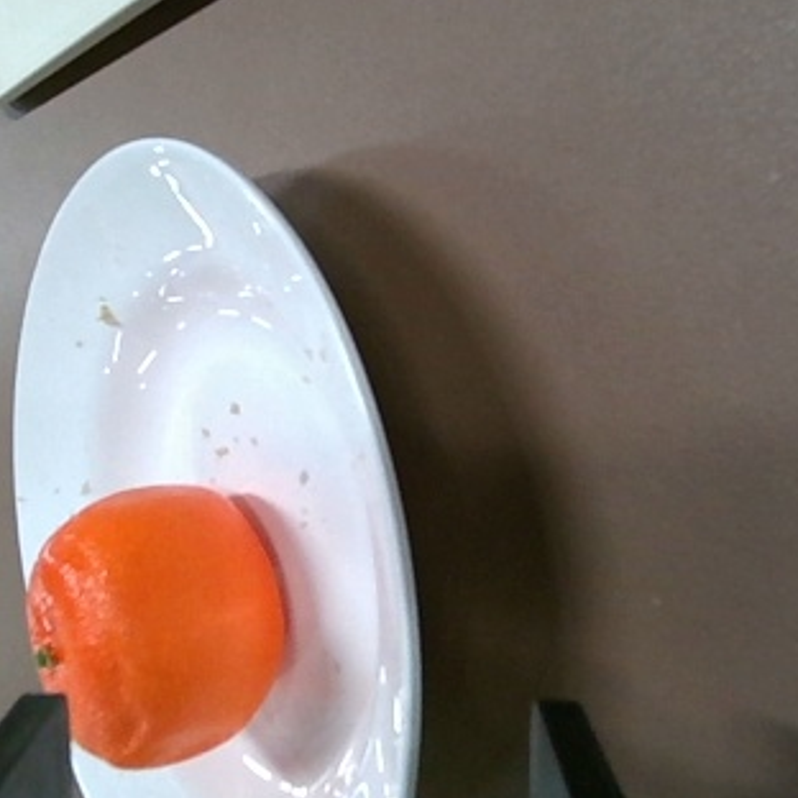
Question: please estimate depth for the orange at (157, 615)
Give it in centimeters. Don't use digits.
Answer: Twenty-five centimetres.

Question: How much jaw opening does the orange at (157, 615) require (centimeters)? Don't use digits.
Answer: Seven centimetres.

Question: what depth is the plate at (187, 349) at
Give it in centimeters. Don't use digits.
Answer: Thirty centimetres.

